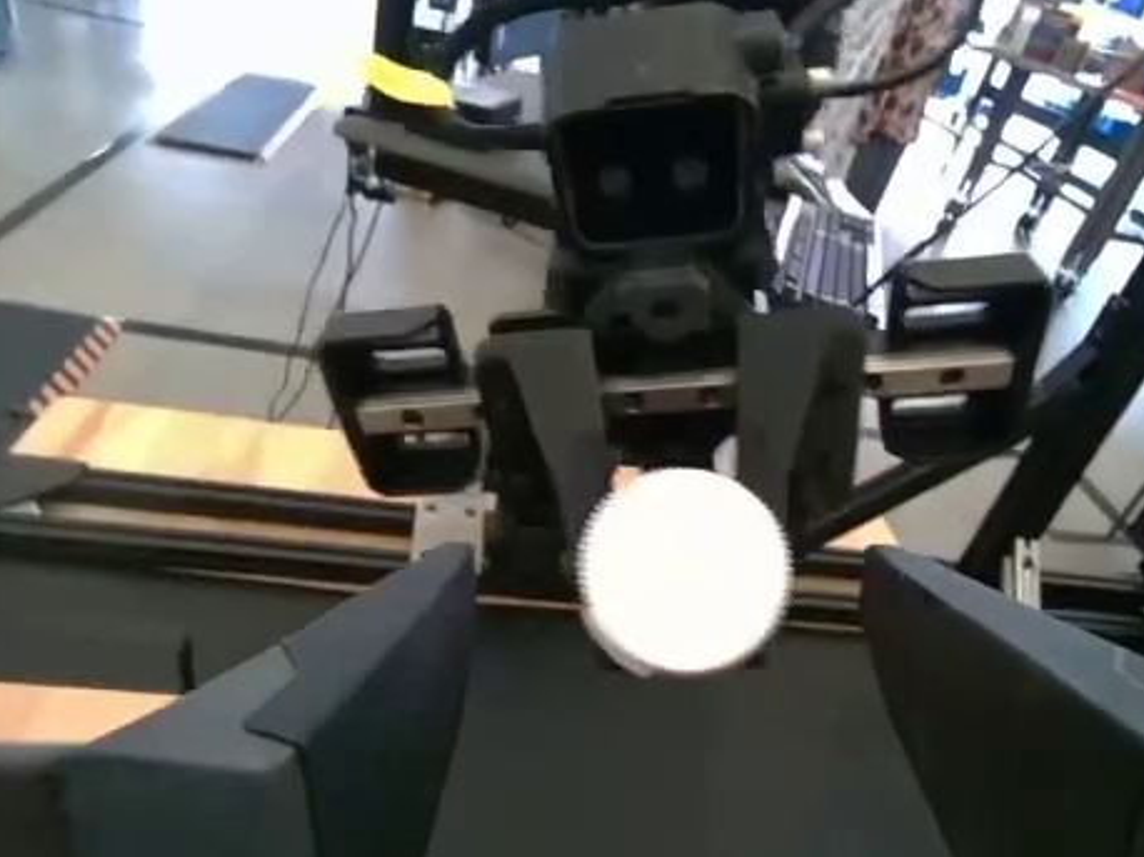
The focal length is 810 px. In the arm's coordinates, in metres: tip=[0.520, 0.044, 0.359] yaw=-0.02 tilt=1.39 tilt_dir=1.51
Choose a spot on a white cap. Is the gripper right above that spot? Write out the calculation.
White cap: at (680, 548)
Spot straight below the gripper: (665, 588)
Error right in the image ≈ -0.002 m
Error up in the image ≈ -0.008 m, ignoring height (the point only appears above the landing spot because of the viewpoint)
Image right, in the arm's axes = (cos(yaw), sin(yaw)) = (cos(-0.02), sin(-0.02)) = (1.000, -0.020)
Image up, in the arm's axes = (-sin(yaw), cos(yaw)) = (0.020, 1.000)
Move = error right × image right + error up × image up = -0.002 × (1.000, -0.020) + (-0.008) × (0.020, 1.000) = (-0.002, -0.008) m
Target = tip + move = (0.520, 0.044) + (-0.002, -0.008) = (0.518, 0.036) m
Distance to move = √((-0.002)² + (-0.008)²) = 0.008 m
Lined up (within 0.02 m)? 0.008 < 0.02, so yes
